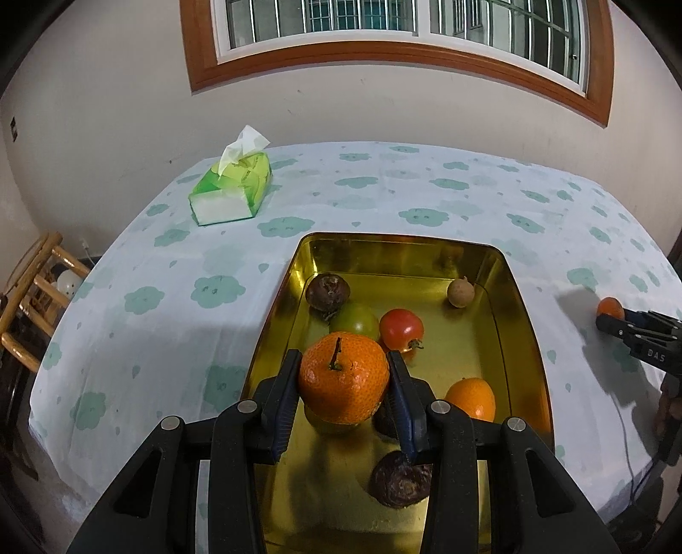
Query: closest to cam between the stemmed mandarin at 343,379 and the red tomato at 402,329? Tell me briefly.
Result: Should be the stemmed mandarin.
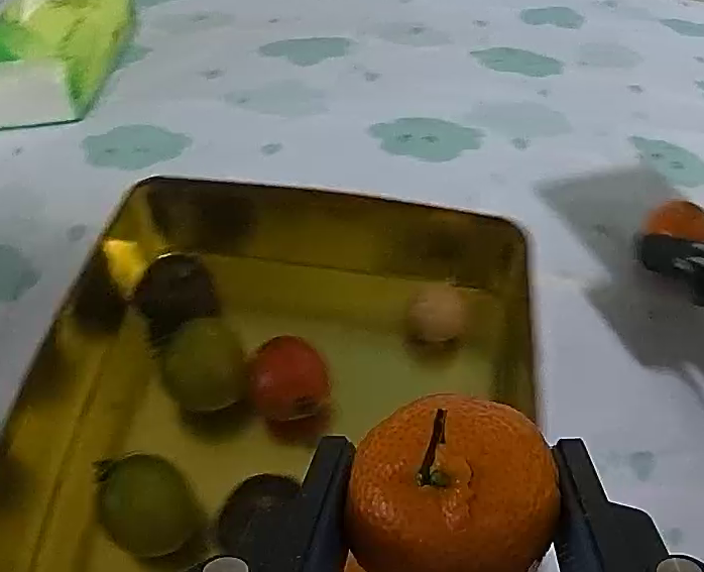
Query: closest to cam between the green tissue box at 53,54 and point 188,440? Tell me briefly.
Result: Should be point 188,440.
